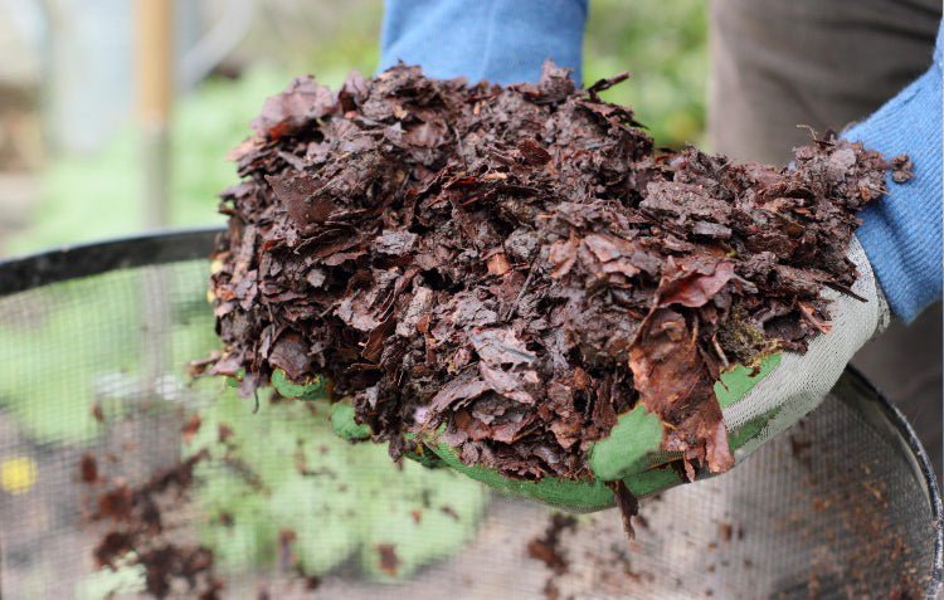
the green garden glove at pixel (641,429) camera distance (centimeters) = 43
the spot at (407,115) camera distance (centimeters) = 52
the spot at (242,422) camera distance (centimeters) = 61
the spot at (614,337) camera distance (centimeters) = 43
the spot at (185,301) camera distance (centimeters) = 59
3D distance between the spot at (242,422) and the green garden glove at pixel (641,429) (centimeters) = 24
